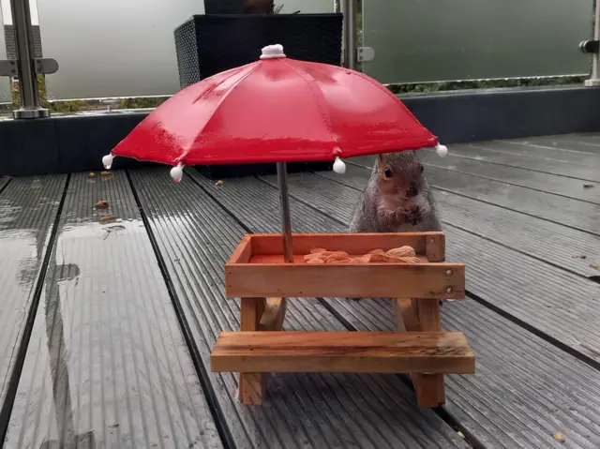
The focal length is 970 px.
Check the length of the wooden plank located at 342,351. (in millimeters) No need to be exact. Leave out the unit.
229

How far is the red umbrella from where the picture was taken in millimeters? No need to be exact. Leave out the unit.
786

What's the span of the pile of peanuts along its longest direction in millimeters? No need to be exact. Leave out the unit.
113

